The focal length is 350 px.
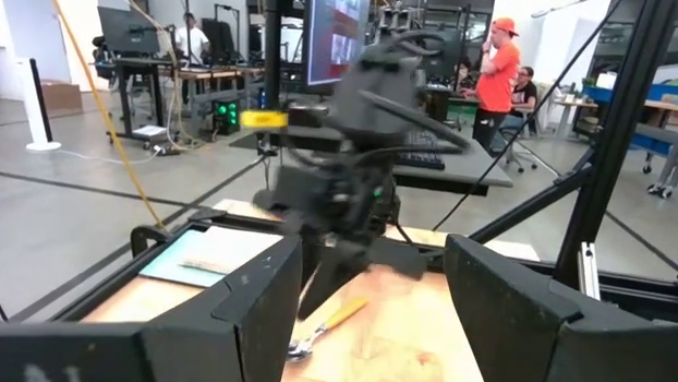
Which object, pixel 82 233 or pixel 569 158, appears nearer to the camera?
pixel 82 233

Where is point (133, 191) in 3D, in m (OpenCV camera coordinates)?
(-1.778, 0.004, 3.054)

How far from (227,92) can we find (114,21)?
62.90 inches

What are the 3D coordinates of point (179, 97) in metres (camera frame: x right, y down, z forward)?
(-2.079, -1.214, 4.600)

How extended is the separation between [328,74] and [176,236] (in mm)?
702

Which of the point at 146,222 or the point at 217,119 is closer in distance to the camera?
the point at 146,222

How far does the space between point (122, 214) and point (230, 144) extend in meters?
2.140

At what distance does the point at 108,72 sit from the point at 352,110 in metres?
5.123

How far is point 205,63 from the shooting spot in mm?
4966

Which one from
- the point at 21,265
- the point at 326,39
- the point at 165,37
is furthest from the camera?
the point at 165,37

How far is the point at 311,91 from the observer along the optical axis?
103.5 centimetres

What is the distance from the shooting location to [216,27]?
509.4cm

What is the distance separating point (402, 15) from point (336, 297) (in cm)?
43.9

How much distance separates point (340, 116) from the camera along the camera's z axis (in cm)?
28.1

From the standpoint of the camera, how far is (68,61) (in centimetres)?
522.9

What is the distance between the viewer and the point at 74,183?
3.104m

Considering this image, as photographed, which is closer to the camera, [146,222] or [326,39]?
[326,39]

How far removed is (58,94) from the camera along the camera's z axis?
5.041 metres

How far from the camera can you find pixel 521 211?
1.971 feet

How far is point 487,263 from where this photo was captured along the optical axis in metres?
0.082

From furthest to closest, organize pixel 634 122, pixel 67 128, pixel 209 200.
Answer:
1. pixel 67 128
2. pixel 209 200
3. pixel 634 122

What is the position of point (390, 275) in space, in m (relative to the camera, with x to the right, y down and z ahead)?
(0.095, 0.156, 0.650)

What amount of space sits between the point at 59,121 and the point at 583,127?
7.830m
